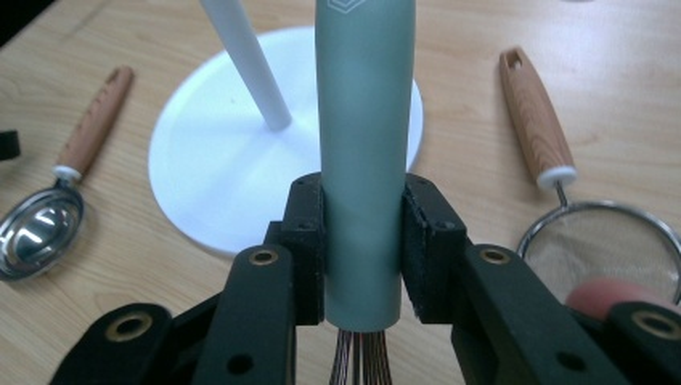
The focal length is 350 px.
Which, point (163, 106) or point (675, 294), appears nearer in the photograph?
point (675, 294)

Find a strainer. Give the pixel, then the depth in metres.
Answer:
(595, 241), 0.196 metres

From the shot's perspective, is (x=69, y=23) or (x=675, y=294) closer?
(x=675, y=294)

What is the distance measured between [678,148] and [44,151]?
0.475 meters

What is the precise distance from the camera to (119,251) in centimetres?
24.3

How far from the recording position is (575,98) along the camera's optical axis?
0.798ft

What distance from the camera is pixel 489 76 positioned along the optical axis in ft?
0.868

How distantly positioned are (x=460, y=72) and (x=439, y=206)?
221 mm

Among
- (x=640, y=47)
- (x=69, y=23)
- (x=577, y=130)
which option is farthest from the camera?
(x=69, y=23)

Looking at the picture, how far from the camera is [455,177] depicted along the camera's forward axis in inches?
9.03

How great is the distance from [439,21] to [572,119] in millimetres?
139

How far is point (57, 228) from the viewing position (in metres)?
0.246

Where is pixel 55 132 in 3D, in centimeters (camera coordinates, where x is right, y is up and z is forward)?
(-25.6, 5.4, 31.2)

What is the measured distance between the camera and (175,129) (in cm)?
27.6

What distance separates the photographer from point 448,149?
24.0cm

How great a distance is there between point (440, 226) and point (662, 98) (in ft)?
0.847

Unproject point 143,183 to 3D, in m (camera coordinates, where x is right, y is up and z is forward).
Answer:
(-0.151, 0.006, 0.268)

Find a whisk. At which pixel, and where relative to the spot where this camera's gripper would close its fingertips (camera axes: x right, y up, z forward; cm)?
[365, 121], offset (-0.3, 2.3, -3.3)

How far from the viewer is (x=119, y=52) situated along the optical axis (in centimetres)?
35.5
